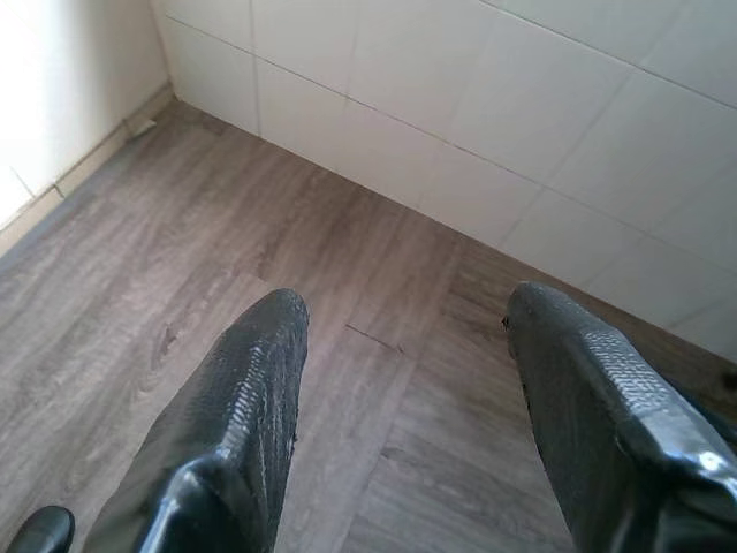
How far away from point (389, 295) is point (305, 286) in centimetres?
15.8

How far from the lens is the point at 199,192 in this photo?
3.029 ft

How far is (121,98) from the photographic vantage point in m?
0.890

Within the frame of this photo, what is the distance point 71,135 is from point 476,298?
31.68 inches

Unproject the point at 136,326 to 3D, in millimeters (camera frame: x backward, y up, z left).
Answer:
(-757, -93, 379)

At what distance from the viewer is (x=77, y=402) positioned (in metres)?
0.688

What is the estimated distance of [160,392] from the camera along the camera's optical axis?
2.335ft

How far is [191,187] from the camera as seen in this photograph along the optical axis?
92.7cm

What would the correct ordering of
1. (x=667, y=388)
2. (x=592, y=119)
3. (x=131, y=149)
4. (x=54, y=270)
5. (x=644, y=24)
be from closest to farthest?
(x=667, y=388) < (x=644, y=24) < (x=592, y=119) < (x=54, y=270) < (x=131, y=149)

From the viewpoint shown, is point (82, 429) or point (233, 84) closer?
point (82, 429)

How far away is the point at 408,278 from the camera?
90.7 cm

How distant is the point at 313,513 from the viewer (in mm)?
677

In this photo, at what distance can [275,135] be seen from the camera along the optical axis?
38.59 inches

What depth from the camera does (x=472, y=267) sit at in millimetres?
951

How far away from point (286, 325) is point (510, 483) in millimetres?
784

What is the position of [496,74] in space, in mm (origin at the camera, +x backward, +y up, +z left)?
(-664, 279, -183)

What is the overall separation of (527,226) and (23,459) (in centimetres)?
87.5

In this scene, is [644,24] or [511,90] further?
[511,90]

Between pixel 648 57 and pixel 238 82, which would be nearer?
pixel 648 57

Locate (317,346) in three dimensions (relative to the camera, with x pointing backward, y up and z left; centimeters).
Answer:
(-79.7, -13.1, 8.8)

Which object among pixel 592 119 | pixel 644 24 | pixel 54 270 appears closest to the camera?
pixel 644 24

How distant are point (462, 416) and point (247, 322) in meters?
0.769

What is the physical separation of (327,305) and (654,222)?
1.826 ft
